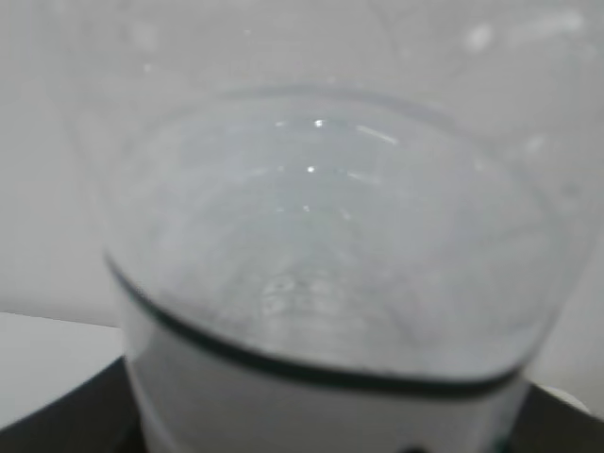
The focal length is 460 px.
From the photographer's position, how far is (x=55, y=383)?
381 mm

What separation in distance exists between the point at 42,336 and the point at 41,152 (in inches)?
6.70

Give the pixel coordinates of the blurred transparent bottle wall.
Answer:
[329, 264]

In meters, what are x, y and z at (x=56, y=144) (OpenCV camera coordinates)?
(-0.199, -0.052, 0.375)

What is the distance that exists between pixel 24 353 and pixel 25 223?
0.372 feet

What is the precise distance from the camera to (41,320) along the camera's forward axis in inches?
17.42

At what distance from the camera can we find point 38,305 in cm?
45.8

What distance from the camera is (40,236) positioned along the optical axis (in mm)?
421

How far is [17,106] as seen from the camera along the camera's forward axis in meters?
0.360

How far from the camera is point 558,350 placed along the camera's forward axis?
0.422 m

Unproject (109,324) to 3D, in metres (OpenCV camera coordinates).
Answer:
(-0.191, 0.112, 0.456)

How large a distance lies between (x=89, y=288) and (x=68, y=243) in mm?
50

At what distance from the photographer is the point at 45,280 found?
44.3cm

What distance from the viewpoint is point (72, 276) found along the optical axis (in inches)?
17.26
